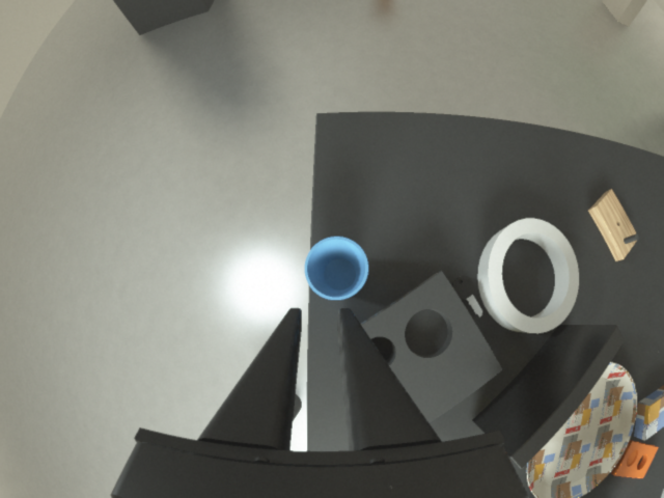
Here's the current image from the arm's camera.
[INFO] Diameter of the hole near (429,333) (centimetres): 3.9 centimetres
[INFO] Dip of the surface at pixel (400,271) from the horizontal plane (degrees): 0 degrees
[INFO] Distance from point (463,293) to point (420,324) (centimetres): 4.9 centimetres
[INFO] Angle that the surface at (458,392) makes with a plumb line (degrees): 90 degrees
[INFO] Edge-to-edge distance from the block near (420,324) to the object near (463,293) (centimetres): 0.6 centimetres
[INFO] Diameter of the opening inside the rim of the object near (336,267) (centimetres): 4.3 centimetres
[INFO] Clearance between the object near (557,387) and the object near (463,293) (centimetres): 7.1 centimetres
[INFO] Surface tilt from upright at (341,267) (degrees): 90 degrees
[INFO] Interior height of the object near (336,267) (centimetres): 3.9 centimetres
